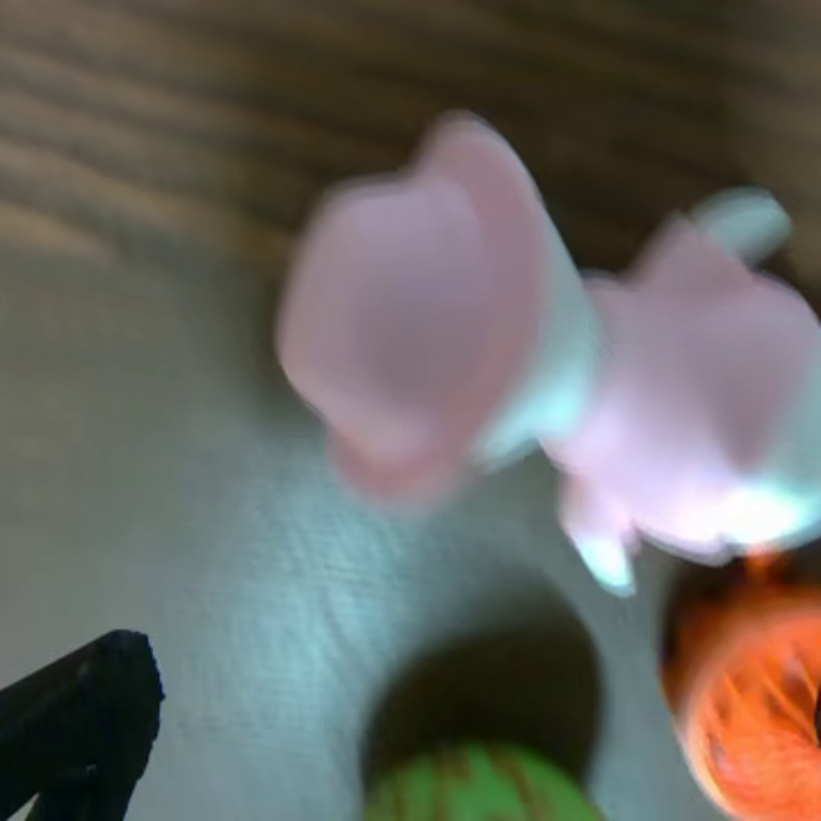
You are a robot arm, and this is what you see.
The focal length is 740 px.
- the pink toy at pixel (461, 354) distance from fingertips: 4 cm
